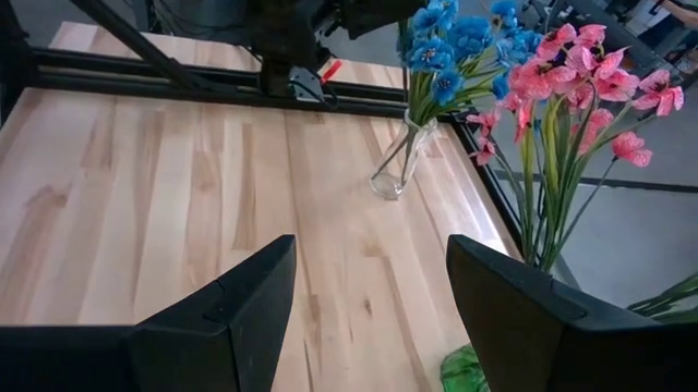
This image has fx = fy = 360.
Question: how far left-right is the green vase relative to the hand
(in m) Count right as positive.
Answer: 0.116

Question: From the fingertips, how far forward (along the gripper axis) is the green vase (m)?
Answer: 0.200

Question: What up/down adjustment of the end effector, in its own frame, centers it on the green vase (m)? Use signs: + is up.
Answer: -0.267

